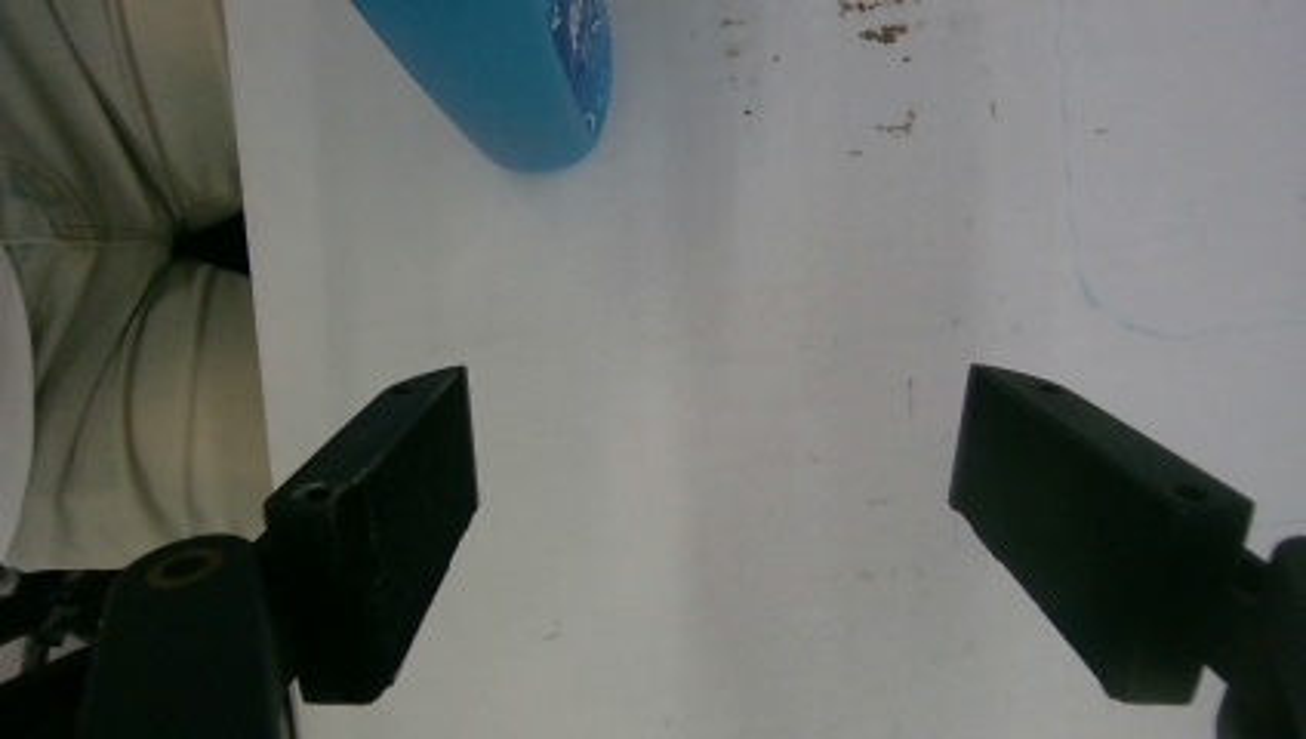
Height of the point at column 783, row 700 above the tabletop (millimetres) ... 0
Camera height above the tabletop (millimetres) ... 240
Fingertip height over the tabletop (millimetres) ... 127
